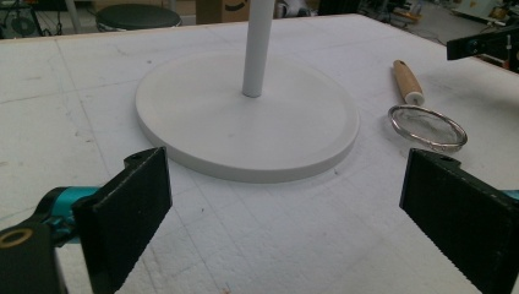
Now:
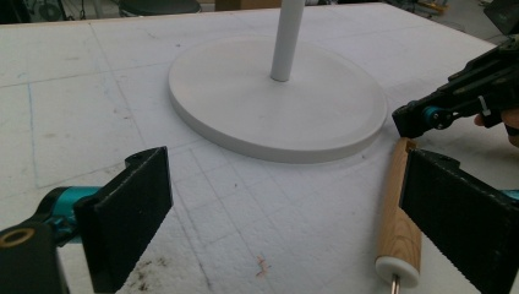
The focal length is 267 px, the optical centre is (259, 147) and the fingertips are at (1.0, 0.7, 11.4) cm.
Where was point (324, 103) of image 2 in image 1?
[297, 118]
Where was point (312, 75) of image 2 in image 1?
[285, 89]
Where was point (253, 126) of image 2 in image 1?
[222, 146]
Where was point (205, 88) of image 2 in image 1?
[173, 107]
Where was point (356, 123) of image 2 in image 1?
[329, 137]
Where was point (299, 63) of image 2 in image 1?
[272, 77]
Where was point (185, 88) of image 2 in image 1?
[153, 107]
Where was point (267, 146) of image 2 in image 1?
[236, 167]
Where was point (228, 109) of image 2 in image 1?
[196, 128]
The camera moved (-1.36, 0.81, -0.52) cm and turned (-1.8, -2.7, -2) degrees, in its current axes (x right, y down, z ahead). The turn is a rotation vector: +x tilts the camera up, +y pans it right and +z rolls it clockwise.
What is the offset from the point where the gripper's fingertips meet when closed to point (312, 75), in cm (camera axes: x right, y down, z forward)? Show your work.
Same point in image 1: (285, 89)
Lens distortion: small
With the camera's turn undone = (285, 89) rotated by (1.8, 2.7, 2) degrees = (300, 81)
Parallax in x = 300 − 312 = -12 px
Pixels from centre = 300 − 259 = 41 px
Depth = (focal length × move right − pixels from centre × move ahead) ÷ parallax = (267 × (-1.36) − 41 × (-0.52)) ÷ (-12) = (-363.12 − (-21.32)) ÷ (-12) = -341.8 ÷ (-12) = 28.5 cm
Right of the camera = (x − centre x) × depth ÷ focal length = (312 − 259) × 28.5 ÷ 267 = 5.7 cm
Down from the camera = (y − centre y) × depth ÷ focal length = (75 − 147) × 28.5 ÷ 267 = -7.7 cm
Offset = (right, down, depth) − fingertips = (5.7, -7.7, 28.5) − (1.0, 0.7, 11.4) = (4.7, -8.4, 17.1) cm
Between the fingers? no
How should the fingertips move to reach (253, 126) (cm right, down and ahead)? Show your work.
Same point in image 1: (222, 146)
Lens distortion: small
With the camera's turn undone = (222, 146) rotated by (1.8, 2.7, 2) degrees = (235, 137)
Parallax in x = 235 − 253 = -18 px
Pixels from centre = 235 − 259 = -24 px
Depth = (focal length × move right − pixels from centre × move ahead) ÷ parallax = (267 × (-1.36) − (-24) × (-0.52)) ÷ (-18) = (-363.12 − 12.48) ÷ (-18) = -375.6 ÷ (-18) = 20.9 cm
Right of the camera = (x − centre x) × depth ÷ focal length = (253 − 259) × 20.9 ÷ 267 = -0.5 cm
Down from the camera = (y − centre y) × depth ÷ focal length = (126 − 147) × 20.9 ÷ 267 = -1.6 cm
Offset = (right, down, depth) − fingertips = (-0.5, -1.6, 20.9) − (1.0, 0.7, 11.4) = (-1.5, -2.3, 9.5) cm
Between the fingers? no
